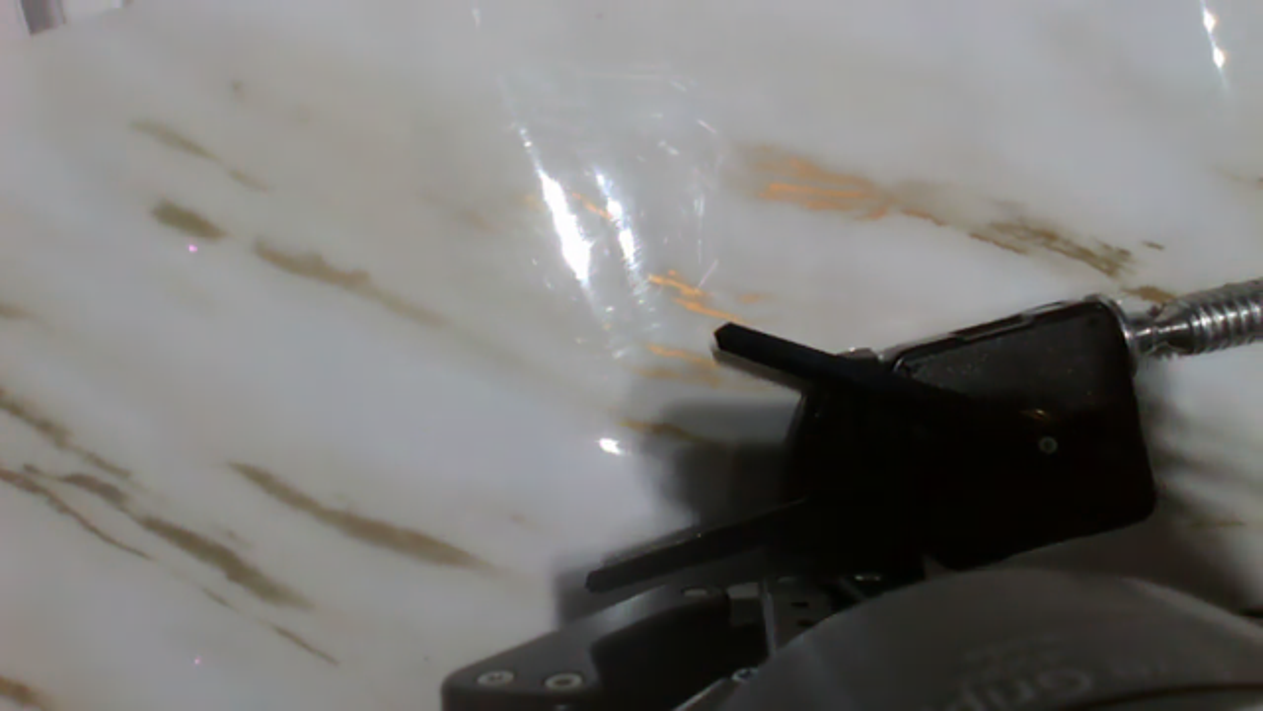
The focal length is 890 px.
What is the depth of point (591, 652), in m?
0.12
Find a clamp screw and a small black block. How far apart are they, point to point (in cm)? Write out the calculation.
Clamp screw: pixel (1206, 315), depth ~ 22.0 cm
Small black block: pixel (1040, 370), depth ~ 21.1 cm
Gap in the image plane ~ 4.7 cm
Depth gap = 22.0 - 21.1 = 0.9 cm
Total distance = sqrt(gap in the image plane**2 + depth gap**2) = sqrt(4.7**2 + 0.9**2) = 4.8 cm
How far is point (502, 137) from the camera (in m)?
0.24
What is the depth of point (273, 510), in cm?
24.2
